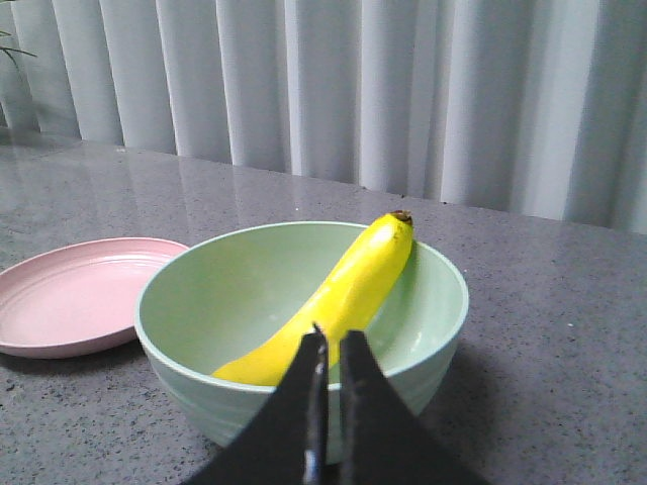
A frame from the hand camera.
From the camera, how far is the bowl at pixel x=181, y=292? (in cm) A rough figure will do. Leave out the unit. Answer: 33
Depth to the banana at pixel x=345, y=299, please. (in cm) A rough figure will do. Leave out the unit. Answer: 32
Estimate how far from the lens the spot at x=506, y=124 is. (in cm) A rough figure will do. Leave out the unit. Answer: 64
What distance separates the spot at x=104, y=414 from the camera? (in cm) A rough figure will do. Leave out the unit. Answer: 33
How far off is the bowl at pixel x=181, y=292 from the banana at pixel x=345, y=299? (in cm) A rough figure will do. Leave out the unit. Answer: 11
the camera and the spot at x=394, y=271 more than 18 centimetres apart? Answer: yes
